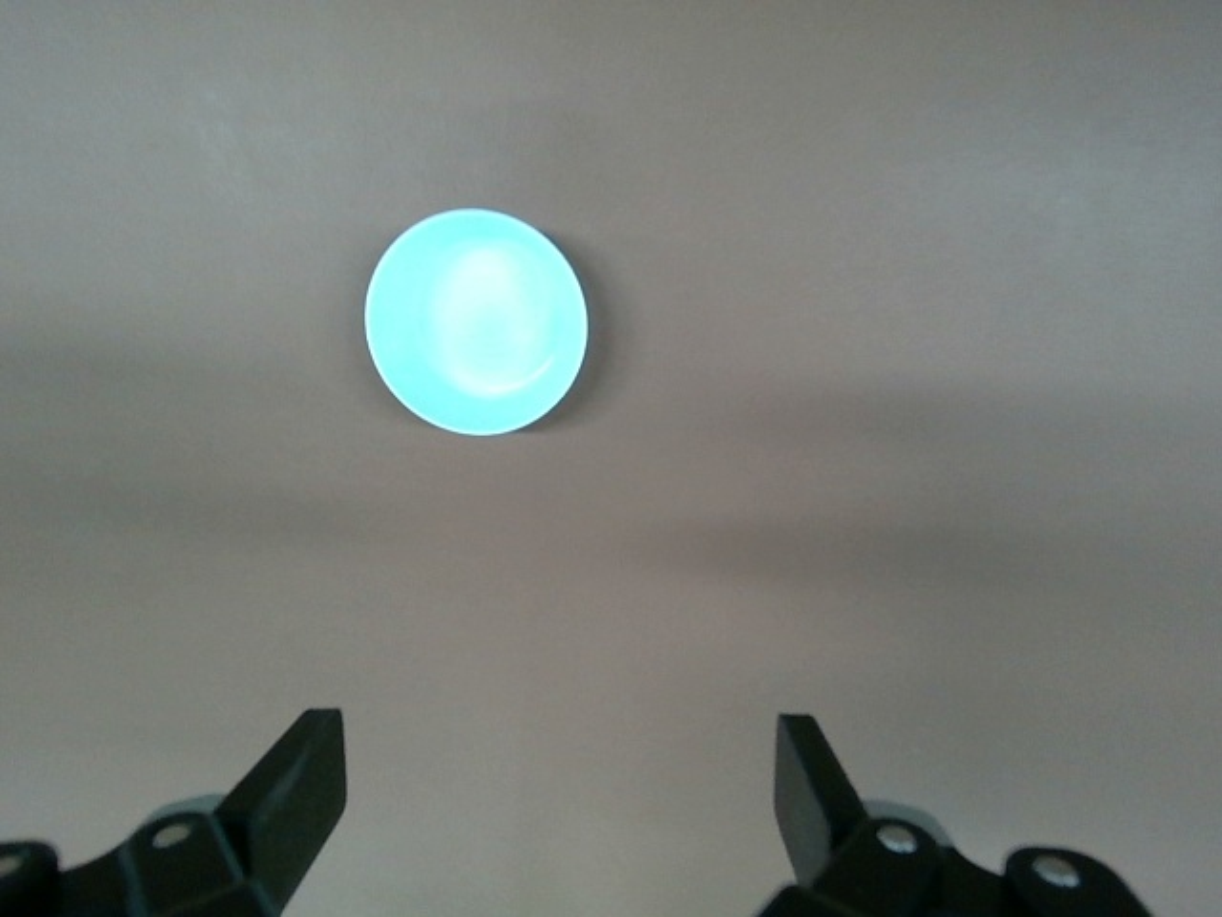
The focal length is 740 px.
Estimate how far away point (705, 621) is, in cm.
48.5
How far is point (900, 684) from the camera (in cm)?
49.4
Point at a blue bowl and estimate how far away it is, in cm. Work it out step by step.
Location: (478, 319)
Opposite edges: (477, 209), (477, 434)
Size in pixels = 434 - 209 = 225 px
Actual size: about 12.2 cm
Depth = focal length * actual size / size in pixels = 740 * 12.2 / 225 = 40.1 cm
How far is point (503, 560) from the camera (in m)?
0.476
